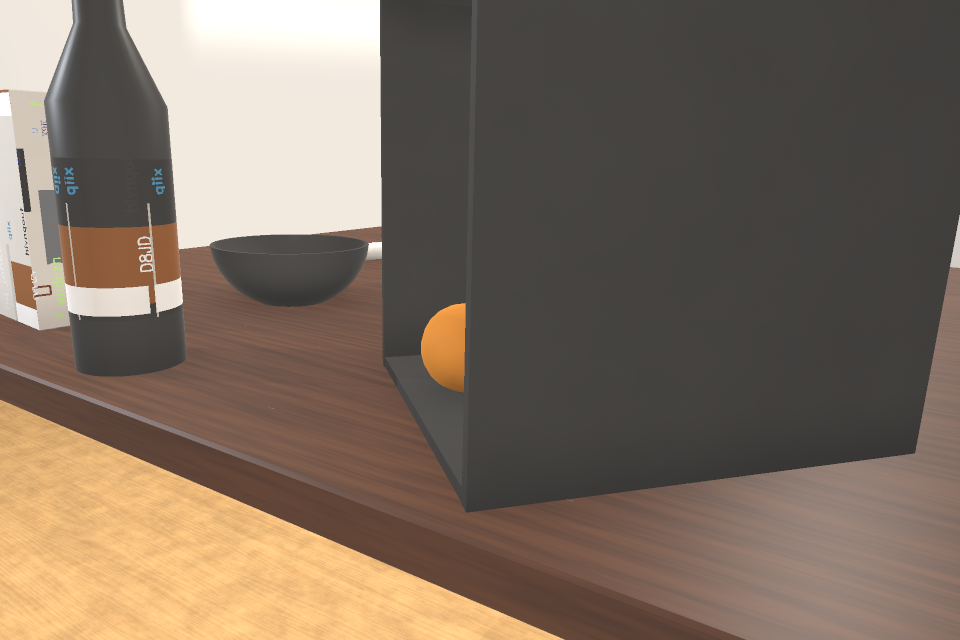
Which one is farther, camera-wise: the bowl @ x=290, y=270 or the spot at x=907, y=193? Reply in plain English. The bowl @ x=290, y=270 is farther.
What is the depth value of the spot at x=109, y=266? Roughly is fine. Reply in plain English. Looks like 47 centimeters.
How much further from the lens than the spot at x=242, y=240 is the spot at x=956, y=256? Roughly is fine. Reply in plain English. 190 centimeters more distance.
